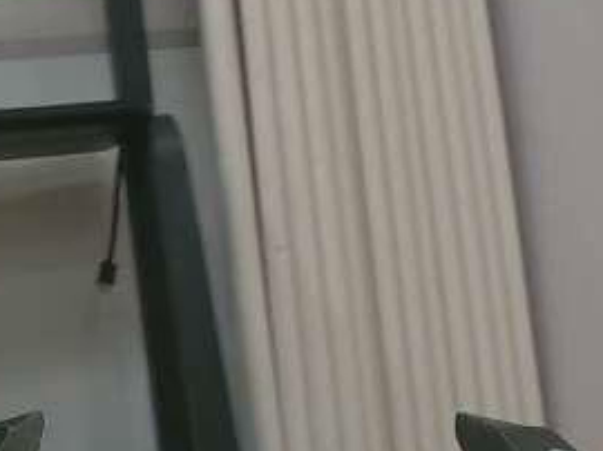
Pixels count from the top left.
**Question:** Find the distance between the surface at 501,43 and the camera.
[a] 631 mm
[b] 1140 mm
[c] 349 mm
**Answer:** b

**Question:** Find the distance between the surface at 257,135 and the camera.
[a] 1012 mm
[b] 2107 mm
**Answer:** a

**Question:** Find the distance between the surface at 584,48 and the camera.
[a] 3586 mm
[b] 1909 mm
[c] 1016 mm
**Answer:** c

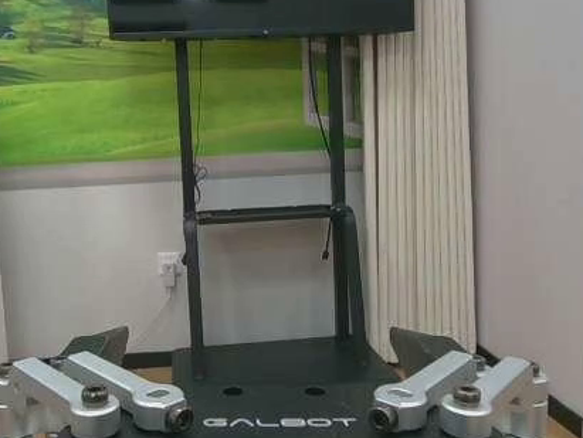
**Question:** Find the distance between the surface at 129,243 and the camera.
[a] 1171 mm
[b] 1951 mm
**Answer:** b

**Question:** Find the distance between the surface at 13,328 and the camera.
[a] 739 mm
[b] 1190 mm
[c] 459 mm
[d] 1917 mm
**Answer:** d

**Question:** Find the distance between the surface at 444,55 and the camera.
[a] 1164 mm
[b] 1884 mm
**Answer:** b

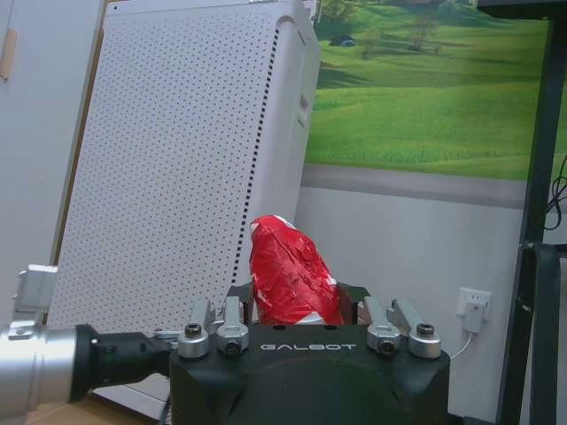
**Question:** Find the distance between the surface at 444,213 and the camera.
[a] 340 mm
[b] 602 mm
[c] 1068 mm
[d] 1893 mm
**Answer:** c

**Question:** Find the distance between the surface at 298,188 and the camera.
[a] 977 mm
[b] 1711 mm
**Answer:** a

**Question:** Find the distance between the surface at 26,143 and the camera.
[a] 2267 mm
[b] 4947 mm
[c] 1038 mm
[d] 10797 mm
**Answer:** c

